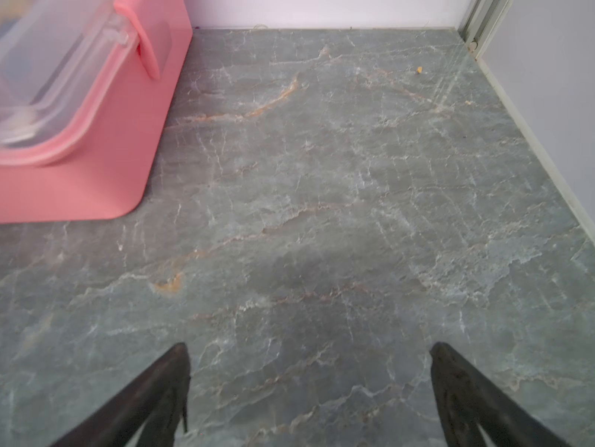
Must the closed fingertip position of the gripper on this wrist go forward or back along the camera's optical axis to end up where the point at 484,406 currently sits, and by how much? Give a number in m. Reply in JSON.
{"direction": "back", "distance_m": 0.029}

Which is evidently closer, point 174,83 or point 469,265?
point 469,265

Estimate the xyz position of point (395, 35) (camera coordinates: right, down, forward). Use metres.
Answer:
(0.130, -0.231, 0.321)

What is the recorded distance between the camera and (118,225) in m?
0.19

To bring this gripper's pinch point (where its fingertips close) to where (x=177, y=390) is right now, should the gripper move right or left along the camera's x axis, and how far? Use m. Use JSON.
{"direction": "left", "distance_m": 0.046}

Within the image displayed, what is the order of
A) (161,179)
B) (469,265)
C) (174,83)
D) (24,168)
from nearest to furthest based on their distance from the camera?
(24,168)
(469,265)
(161,179)
(174,83)

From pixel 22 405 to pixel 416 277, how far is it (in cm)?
23.7

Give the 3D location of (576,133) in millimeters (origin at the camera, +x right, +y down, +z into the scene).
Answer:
(276, -83, 234)

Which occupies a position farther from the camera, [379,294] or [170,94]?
[170,94]

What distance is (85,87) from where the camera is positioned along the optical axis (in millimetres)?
147

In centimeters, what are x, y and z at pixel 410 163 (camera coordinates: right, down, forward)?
(10.0, -4.9, 21.6)

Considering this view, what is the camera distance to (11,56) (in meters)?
0.13

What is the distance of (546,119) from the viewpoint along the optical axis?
24.4 cm

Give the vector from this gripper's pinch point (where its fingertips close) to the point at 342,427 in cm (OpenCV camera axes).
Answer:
(2.0, 5.1, 3.7)

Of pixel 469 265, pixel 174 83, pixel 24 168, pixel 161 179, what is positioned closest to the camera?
pixel 24 168

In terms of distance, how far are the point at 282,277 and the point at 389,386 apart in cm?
8.6

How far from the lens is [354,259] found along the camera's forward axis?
0.18 meters

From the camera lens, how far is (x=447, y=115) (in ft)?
0.81

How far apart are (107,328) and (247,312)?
84 millimetres

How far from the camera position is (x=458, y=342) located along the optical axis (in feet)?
0.49

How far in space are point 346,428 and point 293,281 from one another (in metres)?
0.08

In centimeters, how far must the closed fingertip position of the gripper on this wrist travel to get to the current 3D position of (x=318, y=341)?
6.0

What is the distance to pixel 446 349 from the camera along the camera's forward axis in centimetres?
8.7

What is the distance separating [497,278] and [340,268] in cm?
10.8

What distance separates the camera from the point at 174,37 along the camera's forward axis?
10.16 inches

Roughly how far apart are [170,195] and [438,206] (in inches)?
8.41
